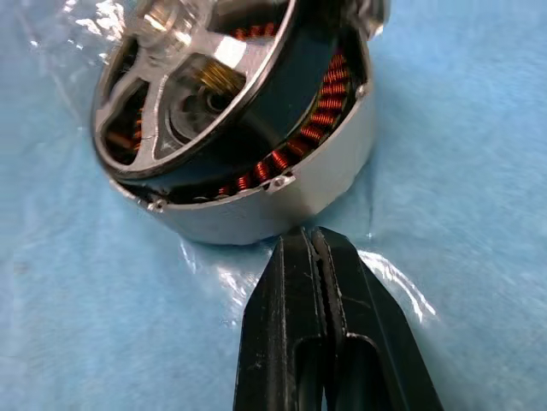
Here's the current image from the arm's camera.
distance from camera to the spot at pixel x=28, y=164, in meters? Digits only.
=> 0.16
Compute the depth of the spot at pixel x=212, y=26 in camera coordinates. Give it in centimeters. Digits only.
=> 9
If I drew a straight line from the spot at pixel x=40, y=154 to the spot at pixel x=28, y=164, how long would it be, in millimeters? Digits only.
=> 7
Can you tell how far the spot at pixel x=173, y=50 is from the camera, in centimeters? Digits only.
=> 9
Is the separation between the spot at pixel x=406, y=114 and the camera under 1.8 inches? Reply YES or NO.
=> NO.
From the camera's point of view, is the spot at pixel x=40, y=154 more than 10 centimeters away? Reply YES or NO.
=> YES.
